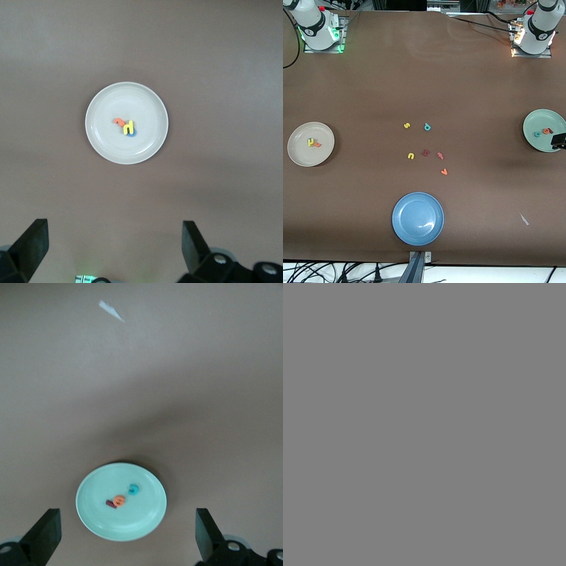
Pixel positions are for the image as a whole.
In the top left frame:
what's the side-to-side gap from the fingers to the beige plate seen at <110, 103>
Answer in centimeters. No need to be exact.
Left 4 centimeters
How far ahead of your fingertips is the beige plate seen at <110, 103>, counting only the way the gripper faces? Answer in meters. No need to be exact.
Approximately 0.40 meters
